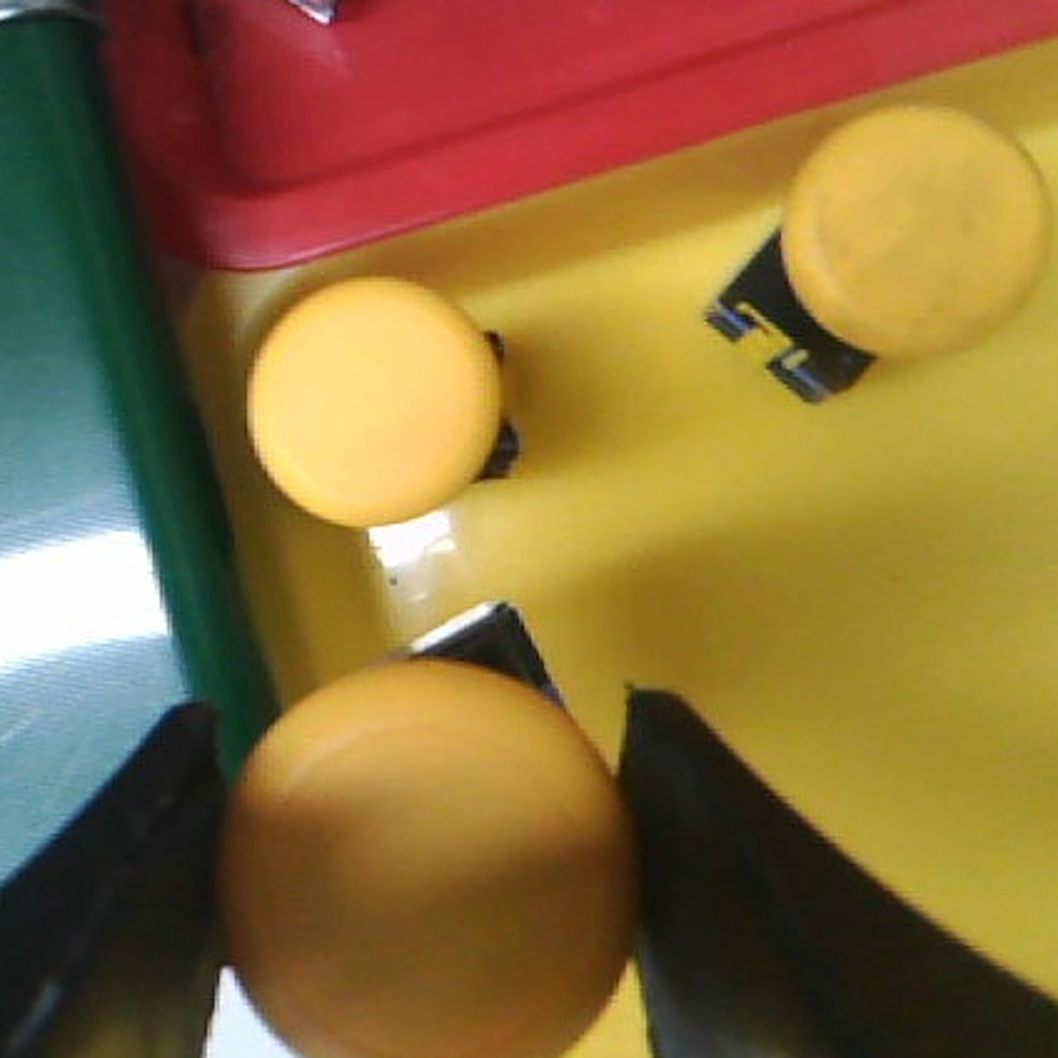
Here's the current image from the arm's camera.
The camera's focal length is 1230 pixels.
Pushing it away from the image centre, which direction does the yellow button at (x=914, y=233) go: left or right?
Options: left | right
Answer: right
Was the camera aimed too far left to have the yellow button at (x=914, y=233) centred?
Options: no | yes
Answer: yes
